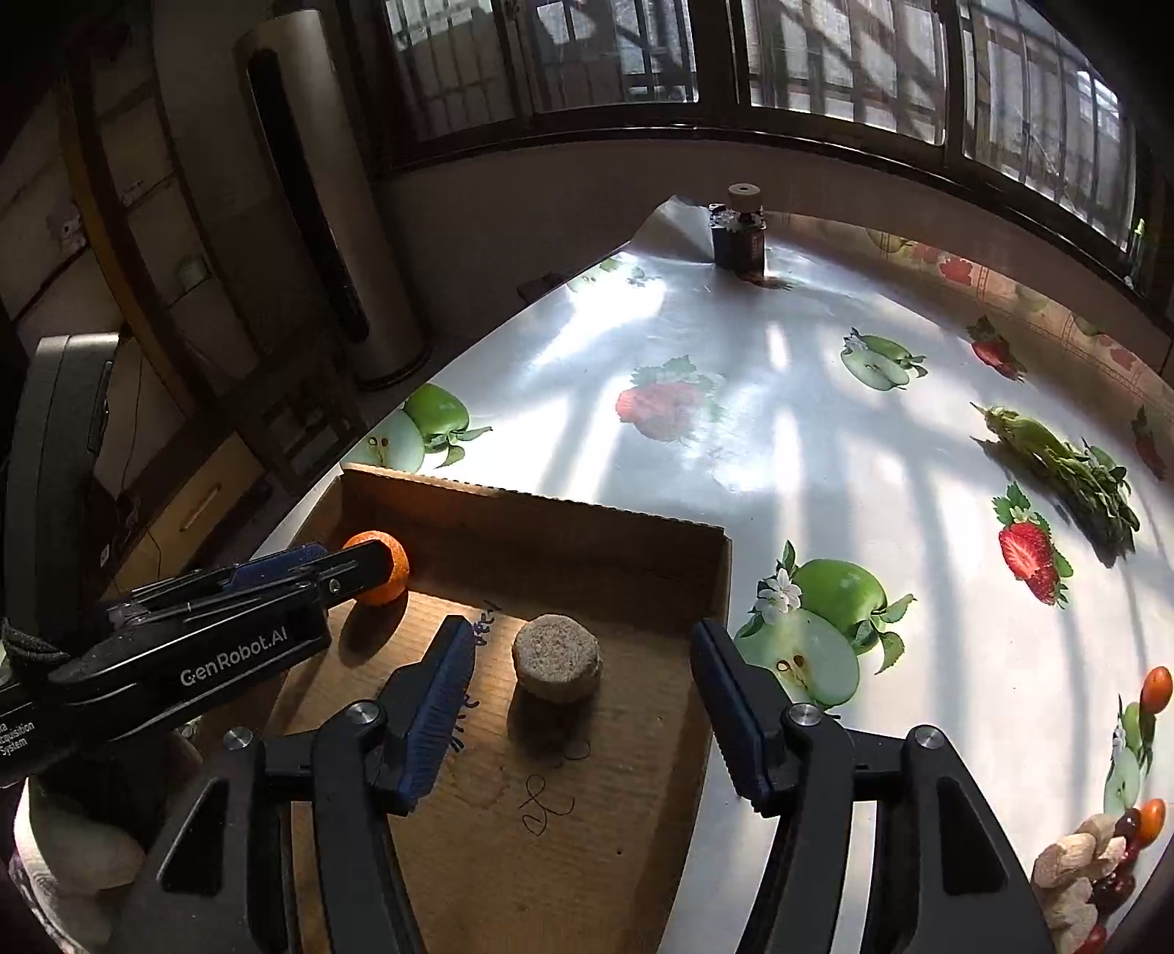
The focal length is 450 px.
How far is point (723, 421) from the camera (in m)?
0.261
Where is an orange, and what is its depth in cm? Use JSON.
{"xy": [401, 568], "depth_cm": 19.9}
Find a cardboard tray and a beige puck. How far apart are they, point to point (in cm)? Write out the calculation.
Cardboard tray: pixel (552, 833), depth ≈ 13.5 cm
Beige puck: pixel (556, 654), depth ≈ 15.1 cm
Offset in the image plane ≈ 7.0 cm
Depth offset = 15.1 − 13.5 = 1.6 cm
Total distance = √(offset in the image plane² + depth offset²) = √(7.0² + 1.6²) = 7.2 cm
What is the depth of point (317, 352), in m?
1.153
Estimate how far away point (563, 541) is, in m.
0.200
